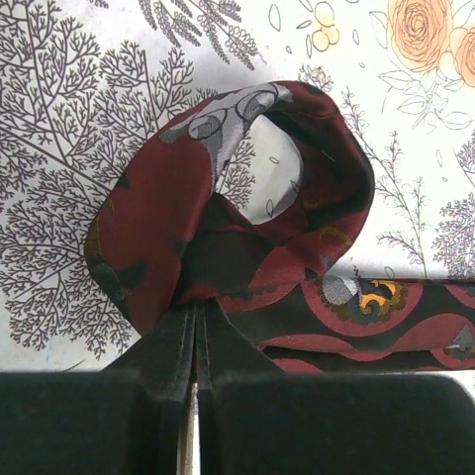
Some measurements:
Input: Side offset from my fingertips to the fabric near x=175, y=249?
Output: Looks like 0.6 centimetres left.
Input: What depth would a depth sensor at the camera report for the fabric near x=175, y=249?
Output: Roughly 11.9 centimetres from the viewpoint.
